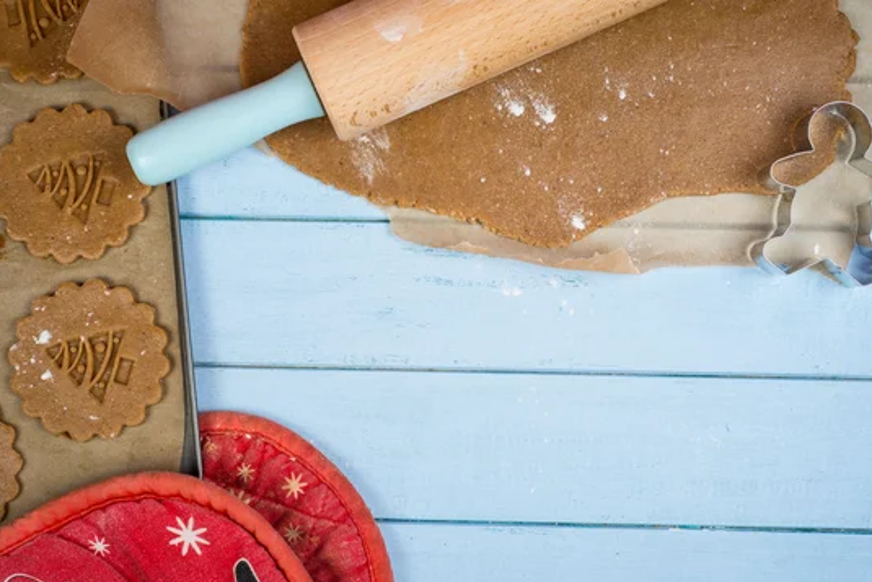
Would a ruler show the blue rolling pin handle as wider than 10 millimetres?
Answer: Yes.
Guess the length of the blue rolling pin handle. A rough figure will do.
Answer: 85 millimetres.
The patterned cookie dough cutout at (88, 361) — how wide is it in reality? A rough figure will do.
Answer: 73 millimetres.
